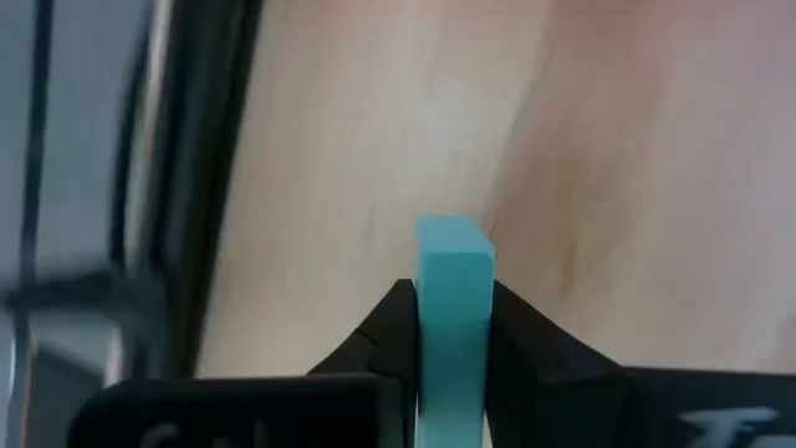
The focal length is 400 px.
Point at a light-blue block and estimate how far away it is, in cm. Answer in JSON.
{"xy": [453, 325], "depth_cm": 7.9}
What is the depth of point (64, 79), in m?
0.172
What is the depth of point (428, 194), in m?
0.135
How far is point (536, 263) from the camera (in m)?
0.128
